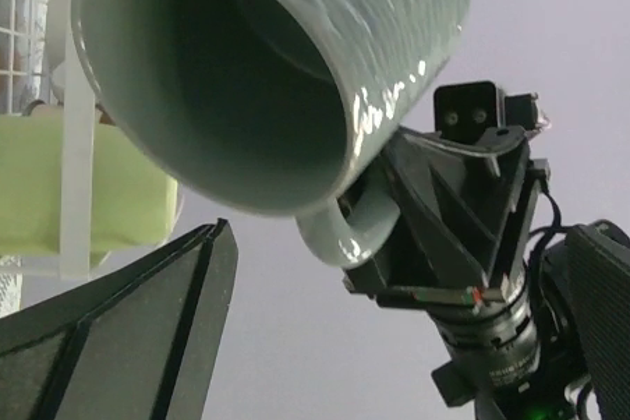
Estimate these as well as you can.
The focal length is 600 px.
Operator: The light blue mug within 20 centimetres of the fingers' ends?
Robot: Yep
